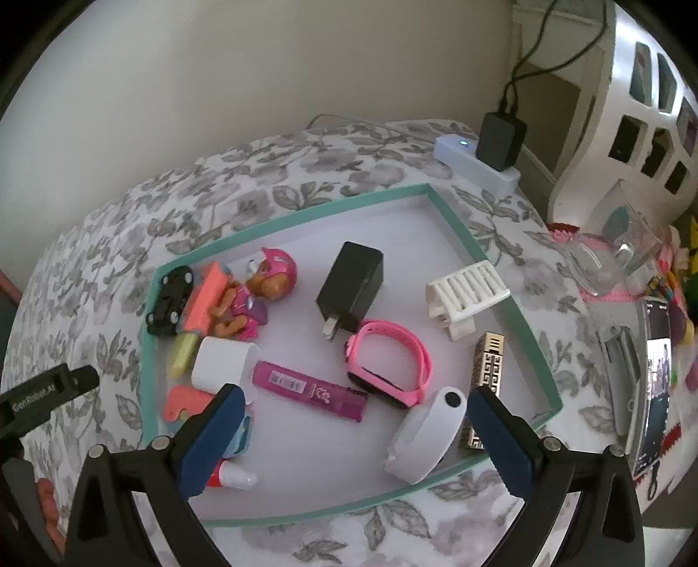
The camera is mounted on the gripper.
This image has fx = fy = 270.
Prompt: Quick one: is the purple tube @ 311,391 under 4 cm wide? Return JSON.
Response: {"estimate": true}

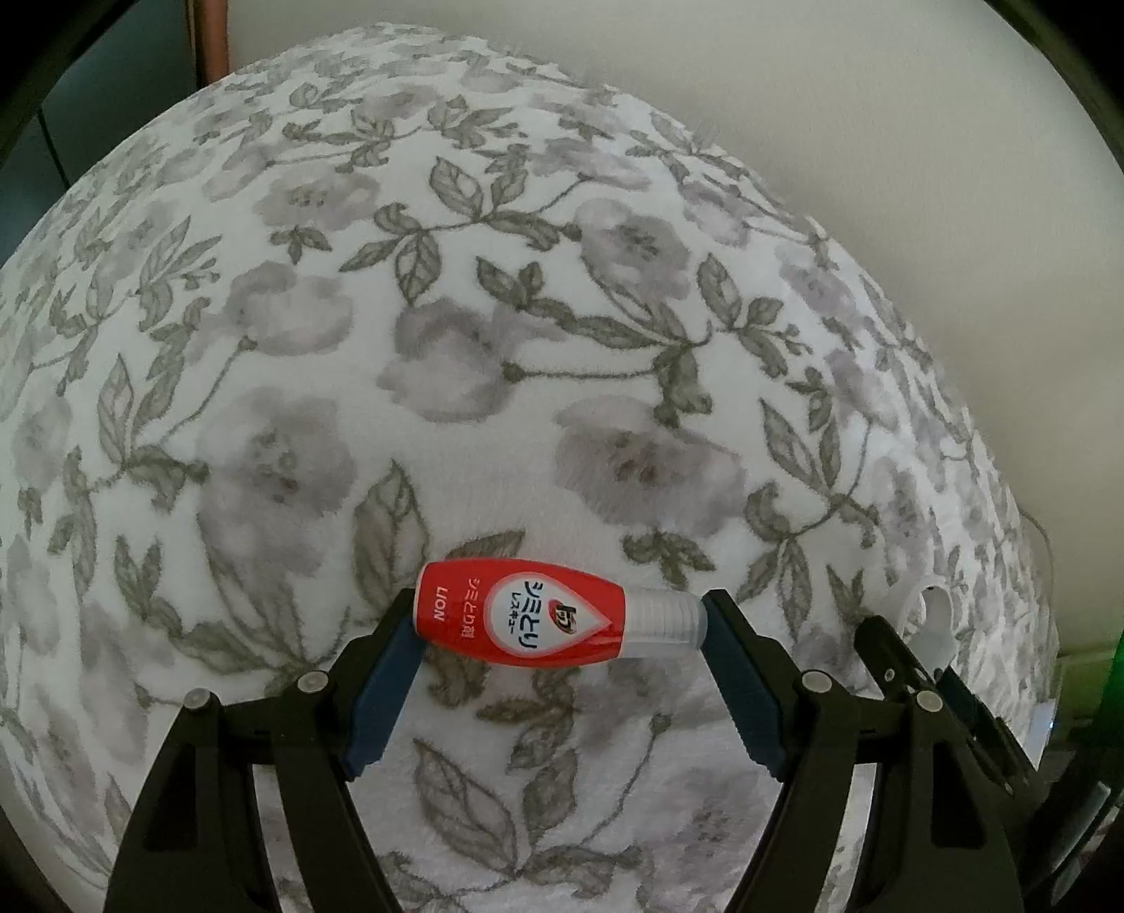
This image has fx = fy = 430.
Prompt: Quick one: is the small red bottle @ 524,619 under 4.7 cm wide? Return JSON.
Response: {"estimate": true}

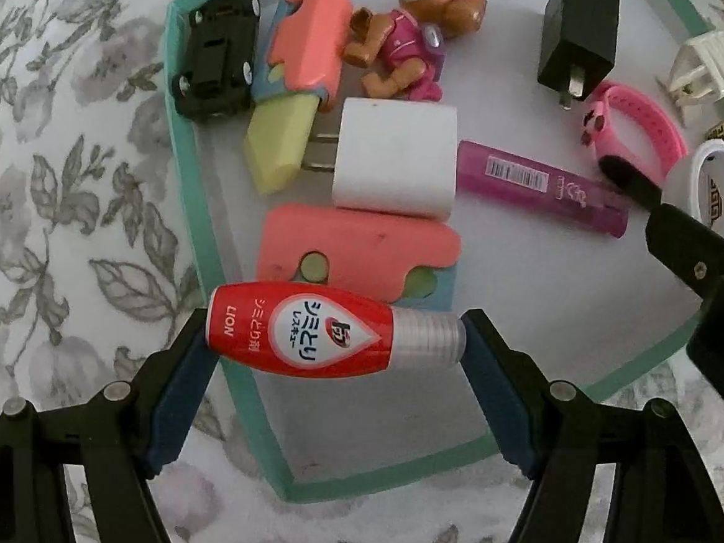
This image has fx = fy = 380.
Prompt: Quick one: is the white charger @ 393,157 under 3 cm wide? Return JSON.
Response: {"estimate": false}

